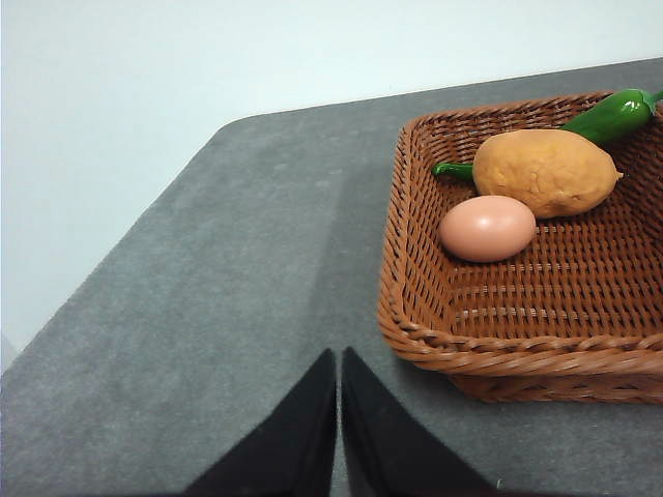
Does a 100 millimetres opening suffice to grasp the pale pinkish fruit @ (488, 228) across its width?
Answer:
yes
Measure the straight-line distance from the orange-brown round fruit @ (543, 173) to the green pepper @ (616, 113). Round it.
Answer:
roughly 9 centimetres
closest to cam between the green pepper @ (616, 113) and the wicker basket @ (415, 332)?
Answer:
the wicker basket
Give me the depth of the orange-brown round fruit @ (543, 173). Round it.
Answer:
roughly 31 centimetres
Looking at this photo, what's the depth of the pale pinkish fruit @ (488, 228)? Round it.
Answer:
roughly 29 centimetres
